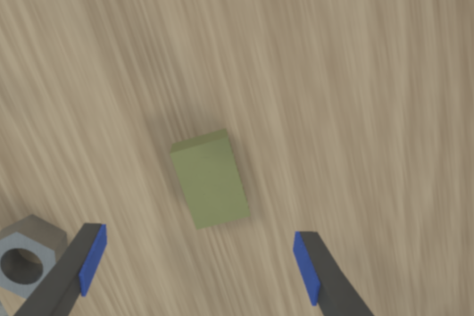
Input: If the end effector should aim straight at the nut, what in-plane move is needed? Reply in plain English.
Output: Adjust 10.9 cm left and 4.8 cm down.
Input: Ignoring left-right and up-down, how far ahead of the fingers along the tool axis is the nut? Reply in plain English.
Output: Approx. 4.1 cm.
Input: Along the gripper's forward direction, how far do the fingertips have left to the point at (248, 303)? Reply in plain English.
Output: Something like 5.0 cm.
